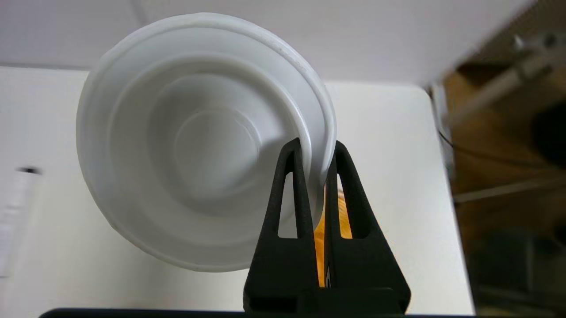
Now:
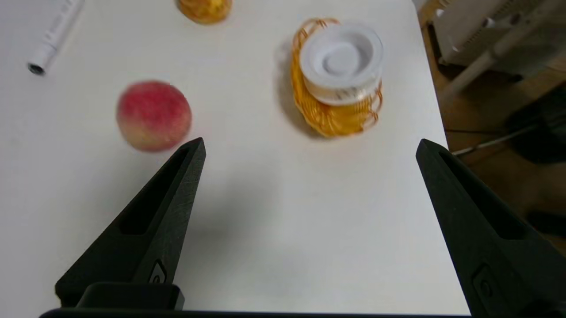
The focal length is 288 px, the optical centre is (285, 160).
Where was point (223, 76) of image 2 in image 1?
hidden
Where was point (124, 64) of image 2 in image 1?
[90, 266]
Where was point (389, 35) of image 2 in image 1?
[402, 151]
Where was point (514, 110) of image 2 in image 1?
[543, 109]
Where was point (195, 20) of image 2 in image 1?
hidden
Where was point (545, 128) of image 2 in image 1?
out of view
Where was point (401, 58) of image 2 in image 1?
[417, 185]
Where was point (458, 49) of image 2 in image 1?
[479, 52]
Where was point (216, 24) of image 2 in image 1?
hidden
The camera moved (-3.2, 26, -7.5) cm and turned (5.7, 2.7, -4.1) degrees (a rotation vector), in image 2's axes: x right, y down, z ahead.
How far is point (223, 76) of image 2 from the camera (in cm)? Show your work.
Same point in image 1: hidden, so can't triangulate
Depth by eye ≈ 39.5 cm
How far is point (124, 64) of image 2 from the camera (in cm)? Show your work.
Same point in image 1: (90, 266)
Lens distortion: small
With the camera's turn undone = (90, 266) rotated by (-5.7, -2.7, 4.1) degrees = (52, 288)
Parallax in y = 288 - 64 = 224 px
Pixels from centre = 288 - 160 = 128 px
Depth = (focal length × move down - pixels from centre × move ahead) / parallax = (288 × 26 - 128 × (-7.5)) / 224 = (7488 - (-960)) / 224 = 8448 / 224 = 37.7 cm
